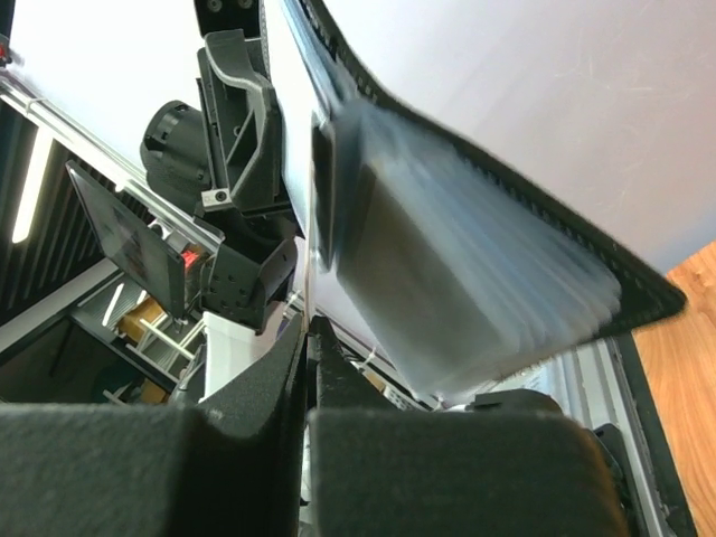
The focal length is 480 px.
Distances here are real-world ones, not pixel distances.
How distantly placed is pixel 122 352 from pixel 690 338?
4488 millimetres

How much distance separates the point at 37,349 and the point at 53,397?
452mm

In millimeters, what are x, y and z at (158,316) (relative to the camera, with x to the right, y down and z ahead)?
(-1798, 426, 4223)

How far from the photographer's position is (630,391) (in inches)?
21.30

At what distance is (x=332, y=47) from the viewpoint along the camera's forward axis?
0.12 m

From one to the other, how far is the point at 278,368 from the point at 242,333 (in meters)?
0.30

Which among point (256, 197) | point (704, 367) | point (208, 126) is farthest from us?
point (704, 367)

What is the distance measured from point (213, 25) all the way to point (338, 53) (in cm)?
20.2

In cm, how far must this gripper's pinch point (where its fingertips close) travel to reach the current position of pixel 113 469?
11.8

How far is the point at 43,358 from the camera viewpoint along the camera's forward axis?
405.9 cm

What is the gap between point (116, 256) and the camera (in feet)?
2.67

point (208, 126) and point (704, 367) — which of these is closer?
point (208, 126)

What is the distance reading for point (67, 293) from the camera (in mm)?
4186

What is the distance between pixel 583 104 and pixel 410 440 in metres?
0.61

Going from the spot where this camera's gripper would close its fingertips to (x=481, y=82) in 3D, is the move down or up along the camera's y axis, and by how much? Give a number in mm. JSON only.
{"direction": "up", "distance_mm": 239}

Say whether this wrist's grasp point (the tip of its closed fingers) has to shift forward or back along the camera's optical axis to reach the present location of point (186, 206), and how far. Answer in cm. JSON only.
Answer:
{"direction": "forward", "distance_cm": 20.0}

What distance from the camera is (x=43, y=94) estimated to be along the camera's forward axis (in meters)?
0.74

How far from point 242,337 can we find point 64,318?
15.026 ft

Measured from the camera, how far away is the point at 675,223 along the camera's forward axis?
591mm

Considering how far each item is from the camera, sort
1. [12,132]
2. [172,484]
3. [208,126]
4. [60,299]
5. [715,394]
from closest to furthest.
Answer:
[172,484], [208,126], [715,394], [12,132], [60,299]

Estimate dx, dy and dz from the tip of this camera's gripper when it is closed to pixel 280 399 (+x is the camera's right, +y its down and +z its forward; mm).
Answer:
(1, 4, -66)

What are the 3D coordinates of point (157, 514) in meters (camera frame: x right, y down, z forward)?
(-0.013, 0.016, 0.030)

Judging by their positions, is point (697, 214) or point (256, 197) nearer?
point (256, 197)

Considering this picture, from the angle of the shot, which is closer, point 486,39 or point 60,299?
point 486,39

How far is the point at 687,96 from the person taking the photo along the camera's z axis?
0.53 metres

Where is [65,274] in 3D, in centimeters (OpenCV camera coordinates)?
(-266.7, 5.5, 421.2)

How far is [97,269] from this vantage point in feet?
14.47
